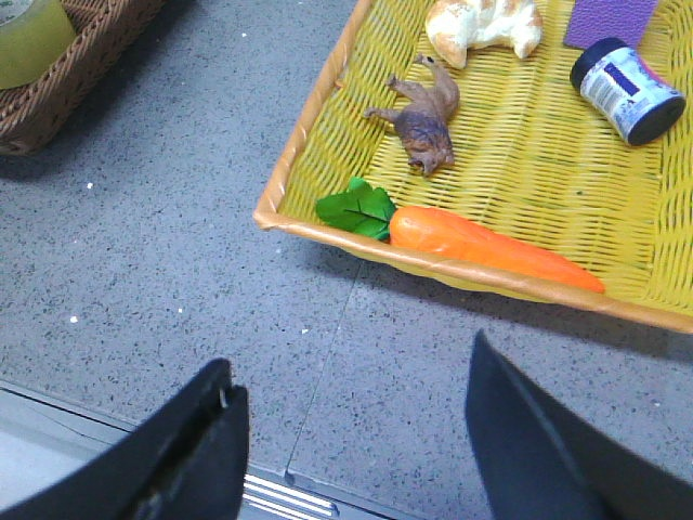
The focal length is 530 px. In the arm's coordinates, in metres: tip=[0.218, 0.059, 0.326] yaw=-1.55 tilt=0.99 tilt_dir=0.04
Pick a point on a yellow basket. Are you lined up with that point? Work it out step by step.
Yellow basket: at (545, 173)
Where the gripper would land if lowered straight down: below the picture
Offset right in the picture ≈ 0.141 m
Offset up in the picture ≈ 0.239 m
Picture right, in the arm's axes = (cos(yaw), sin(yaw)) = (cos(-1.55), sin(-1.55)) = (0.021, -1.000)
Picture up, in the arm's axes = (-sin(yaw), cos(yaw)) = (1.000, 0.021)
Move = offset right · picture right + offset up · picture up = 0.141 · (0.021, -1.000) + 0.239 · (1.000, 0.021) = (0.242, -0.136) m
Target = tip + move = (0.218, 0.059) + (0.242, -0.136) = (0.460, -0.077) m
Distance to move = √(0.242² + (-0.136)²) = 0.278 m
Lined up (within 0.02 m)? 0.278 ≥ 0.02, so no
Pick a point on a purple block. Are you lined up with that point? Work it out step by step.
Purple block: at (598, 18)
Where the gripper would land if lowered straight down: below the picture
Offset right in the picture ≈ 0.204 m
Offset up in the picture ≈ 0.371 m
Picture right, in the arm's axes = (cos(yaw), sin(yaw)) = (cos(-1.55), sin(-1.55)) = (0.021, -1.000)
Picture up, in the arm's axes = (-sin(yaw), cos(yaw)) = (1.000, 0.021)
Move = offset right · picture right + offset up · picture up = 0.204 · (0.021, -1.000) + 0.371 · (1.000, 0.021) = (0.375, -0.196) m
Target = tip + move = (0.218, 0.059) + (0.375, -0.196) = (0.593, -0.137) m
Distance to move = √(0.375² + (-0.196)²) = 0.423 m
Lined up (within 0.02 m)? 0.423 ≥ 0.02, so no
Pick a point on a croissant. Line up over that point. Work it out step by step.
Croissant: at (458, 24)
Where the gripper would land if lowered straight down: below the picture
Offset right in the picture ≈ 0.088 m
Offset up in the picture ≈ 0.369 m
Picture right, in the arm's axes = (cos(yaw), sin(yaw)) = (cos(-1.55), sin(-1.55)) = (0.021, -1.000)
Picture up, in the arm's axes = (-sin(yaw), cos(yaw)) = (1.000, 0.021)
Move = offset right · picture right + offset up · picture up = 0.088 · (0.021, -1.000) + 0.369 · (1.000, 0.021) = (0.371, -0.080) m
Target = tip + move = (0.218, 0.059) + (0.371, -0.080) = (0.589, -0.021) m
Distance to move = √(0.371² + (-0.080)²) = 0.380 m
Lined up before the move (within 0.02 m)? 0.380 ≥ 0.02, so no
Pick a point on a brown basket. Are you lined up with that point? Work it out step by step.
Brown basket: at (35, 108)
Where the gripper would land if lowered straight down: below the picture
Offset right in the picture ≈ -0.236 m
Offset up in the picture ≈ 0.276 m
Picture right, in the arm's axes = (cos(yaw), sin(yaw)) = (cos(-1.55), sin(-1.55)) = (0.021, -1.000)
Picture up, in the arm's axes = (-sin(yaw), cos(yaw)) = (1.000, 0.021)
Move = offset right · picture right + offset up · picture up = -0.236 · (0.021, -1.000) + 0.276 · (1.000, 0.021) = (0.271, 0.242) m
Target = tip + move = (0.218, 0.059) + (0.271, 0.242) = (0.489, 0.301) m
Distance to move = √(0.271² + 0.242²) = 0.363 m
Lined up (within 0.02 m)? 0.363 ≥ 0.02, so no
